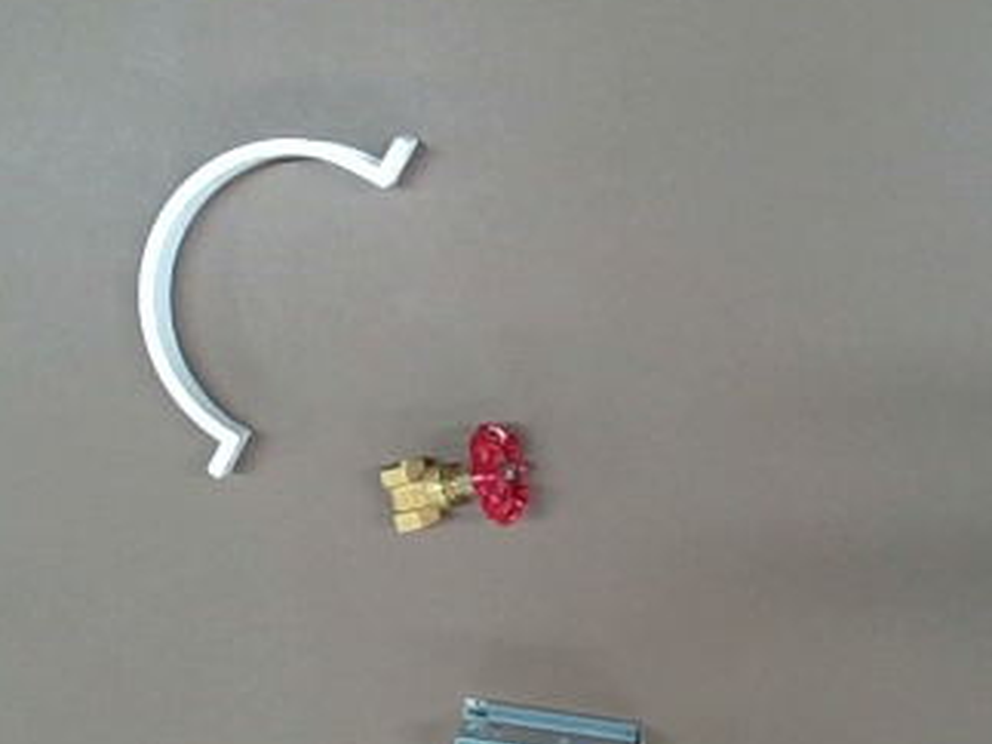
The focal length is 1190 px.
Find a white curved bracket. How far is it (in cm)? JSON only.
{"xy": [382, 170], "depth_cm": 58.6}
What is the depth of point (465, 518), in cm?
63.8
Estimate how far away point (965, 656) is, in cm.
63.6
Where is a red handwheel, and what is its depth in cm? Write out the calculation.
Pixel: (499, 459)
Edges: (499, 425), (499, 524)
Size in pixels = 524 - 425 = 99 px
True size ~ 4.9 cm
Depth = focal length * true size / size in pixels = 1190 * 4.9 / 99 = 58.9 cm
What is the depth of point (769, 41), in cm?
58.6
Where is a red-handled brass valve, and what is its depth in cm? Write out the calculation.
Pixel: (422, 484)
Edges: (392, 506), (530, 464)
Size in pixels = sqrt((530 - 392)**2 + (506 - 464)**2) = 144 px
True size ~ 7.5 cm
Depth = focal length * true size / size in pixels = 1190 * 7.5 / 144 = 62.0 cm
